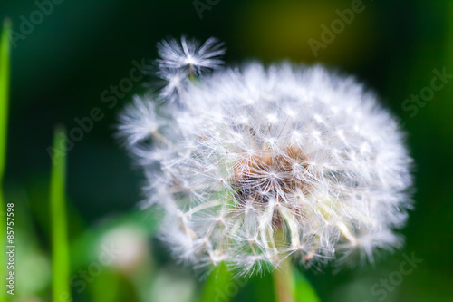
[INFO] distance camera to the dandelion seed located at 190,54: 0.12 m
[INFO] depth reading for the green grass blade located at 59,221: 0.12 m
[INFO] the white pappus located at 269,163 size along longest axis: 0.04 m
